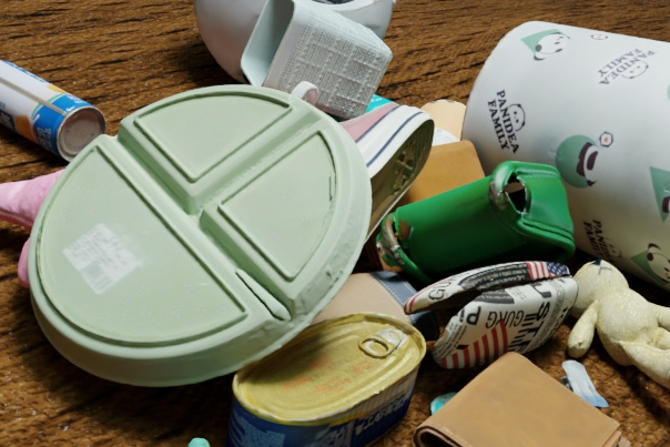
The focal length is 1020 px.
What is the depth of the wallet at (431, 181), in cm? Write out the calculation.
Endpoints: (366, 259), (476, 152)
Physical size: about 13.1 cm
Apparent size = sqrt((476 - 366)^2 + (259 - 152)^2) = 153 px
Distance from the camera = focal length * physical size / apparent size = 1020 * 13.1 / 153 = 87.3 cm
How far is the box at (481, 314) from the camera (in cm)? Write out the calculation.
Endpoints: (404, 311), (566, 266)
Physical size: about 12.1 cm
Apparent size = sqrt((566 - 404)^2 + (311 - 266)^2) = 168 px
Distance from the camera = focal length * physical size / apparent size = 1020 * 12.1 / 168 = 73.5 cm
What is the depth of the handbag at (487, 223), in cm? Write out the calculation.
Endpoints: (374, 239), (568, 204)
Physical size: about 14.9 cm
Apparent size = sqrt((568 - 374)^2 + (239 - 204)^2) = 197 px
Distance from the camera = focal length * physical size / apparent size = 1020 * 14.9 / 197 = 77.1 cm
